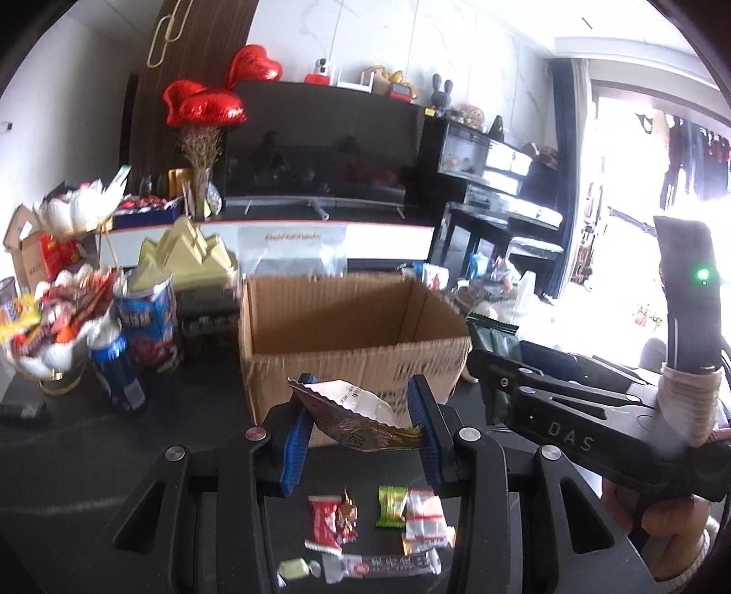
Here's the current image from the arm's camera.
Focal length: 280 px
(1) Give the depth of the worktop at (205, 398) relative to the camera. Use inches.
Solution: Roughly 13.0 inches from the viewpoint.
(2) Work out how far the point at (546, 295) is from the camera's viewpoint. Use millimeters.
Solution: The depth is 2003 millimeters.
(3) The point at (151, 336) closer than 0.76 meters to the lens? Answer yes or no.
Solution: yes
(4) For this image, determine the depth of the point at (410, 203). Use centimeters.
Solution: 179.6 centimeters.
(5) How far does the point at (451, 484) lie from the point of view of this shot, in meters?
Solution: Depth: 0.062 meters.
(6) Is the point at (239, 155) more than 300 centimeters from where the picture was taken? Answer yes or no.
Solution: no
